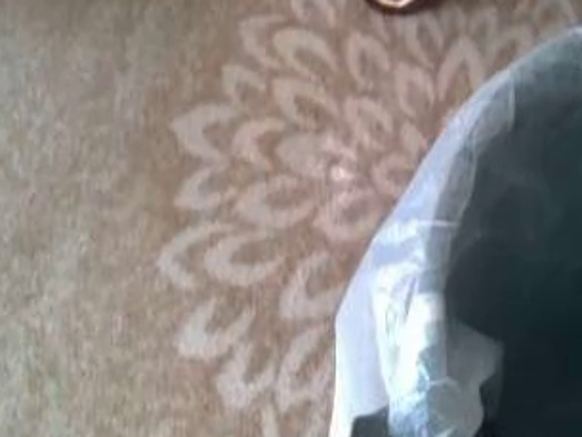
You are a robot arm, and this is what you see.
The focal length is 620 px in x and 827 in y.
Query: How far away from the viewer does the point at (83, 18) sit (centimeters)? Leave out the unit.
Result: 63.2
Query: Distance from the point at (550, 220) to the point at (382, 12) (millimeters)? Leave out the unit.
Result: 405
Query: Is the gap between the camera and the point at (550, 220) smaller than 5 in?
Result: nope
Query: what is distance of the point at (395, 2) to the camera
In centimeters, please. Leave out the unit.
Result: 60.3
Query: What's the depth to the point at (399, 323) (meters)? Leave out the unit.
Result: 0.194
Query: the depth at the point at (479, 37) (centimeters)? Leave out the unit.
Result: 59.0
